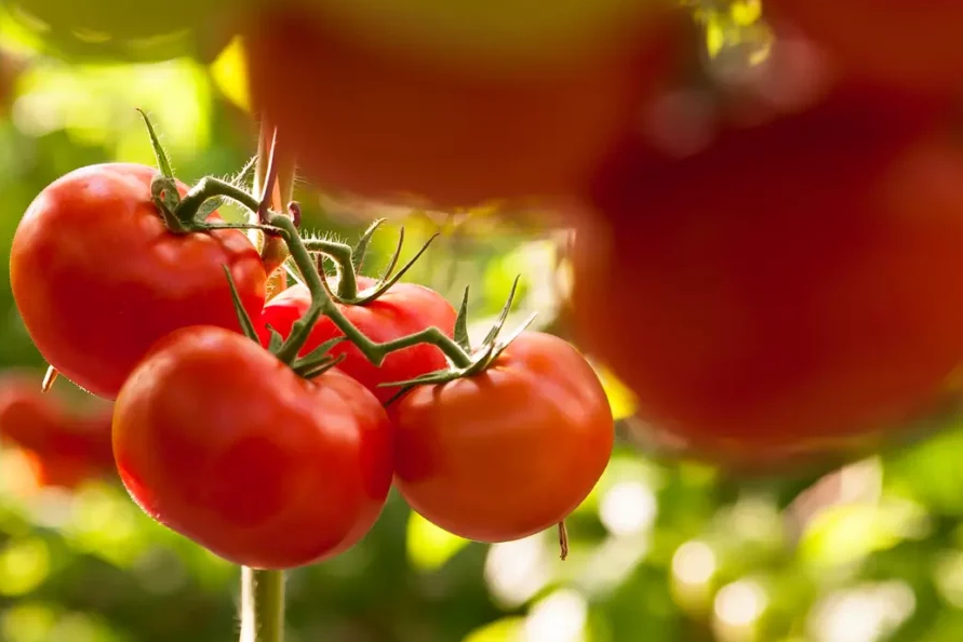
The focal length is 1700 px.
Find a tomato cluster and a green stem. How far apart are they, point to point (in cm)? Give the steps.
Tomato cluster: at (286, 383), depth ≈ 41.1 cm
Green stem: at (315, 279), depth ≈ 41.5 cm
Difference in the image plane ≈ 2.6 cm
Depth difference = 41.5 - 41.1 = 0.4 cm
Distance = sqrt(difference in the image plane^2 + depth difference^2) = sqrt(2.6^2 + 0.4^2) = 2.6 cm
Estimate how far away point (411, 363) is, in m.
0.45
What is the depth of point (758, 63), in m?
0.20
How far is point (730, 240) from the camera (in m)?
0.20
